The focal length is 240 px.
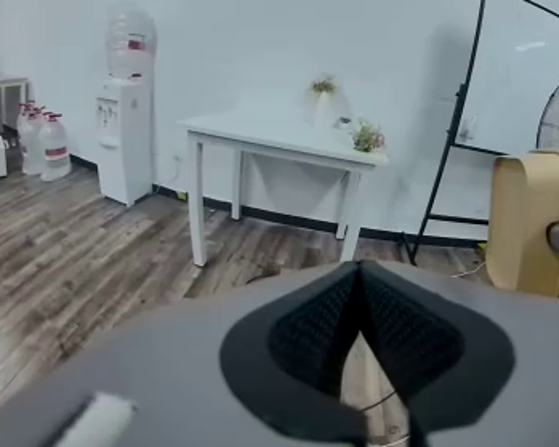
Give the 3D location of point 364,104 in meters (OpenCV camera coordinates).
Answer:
(0.481, -0.693, 1.245)

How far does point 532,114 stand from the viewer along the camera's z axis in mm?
742

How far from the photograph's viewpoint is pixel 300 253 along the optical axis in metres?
1.57

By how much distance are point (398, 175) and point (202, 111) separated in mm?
1383

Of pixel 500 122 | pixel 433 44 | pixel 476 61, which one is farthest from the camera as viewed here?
pixel 433 44

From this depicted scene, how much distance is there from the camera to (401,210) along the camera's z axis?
60.87 inches

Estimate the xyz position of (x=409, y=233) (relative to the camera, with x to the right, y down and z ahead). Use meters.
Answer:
(0.919, 0.113, 1.623)

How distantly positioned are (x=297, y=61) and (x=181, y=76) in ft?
2.69

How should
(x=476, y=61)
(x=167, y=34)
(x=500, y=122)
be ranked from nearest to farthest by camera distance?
(x=476, y=61)
(x=500, y=122)
(x=167, y=34)

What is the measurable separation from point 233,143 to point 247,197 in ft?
2.68

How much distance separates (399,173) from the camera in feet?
4.63

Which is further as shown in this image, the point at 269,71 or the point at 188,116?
the point at 188,116

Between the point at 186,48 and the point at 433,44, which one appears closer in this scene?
the point at 433,44

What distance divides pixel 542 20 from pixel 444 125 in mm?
896

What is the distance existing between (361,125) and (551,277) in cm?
89.3

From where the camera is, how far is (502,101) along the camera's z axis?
77.1 cm

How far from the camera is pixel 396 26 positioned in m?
0.95

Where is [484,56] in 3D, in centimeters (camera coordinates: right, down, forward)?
(97.3, -77.1, 68.9)

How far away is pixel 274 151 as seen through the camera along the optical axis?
960 mm

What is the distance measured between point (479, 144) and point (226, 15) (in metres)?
1.73

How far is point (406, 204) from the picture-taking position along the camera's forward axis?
1.51m

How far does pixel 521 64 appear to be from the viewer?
63.1 centimetres

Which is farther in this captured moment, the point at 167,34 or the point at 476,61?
the point at 167,34
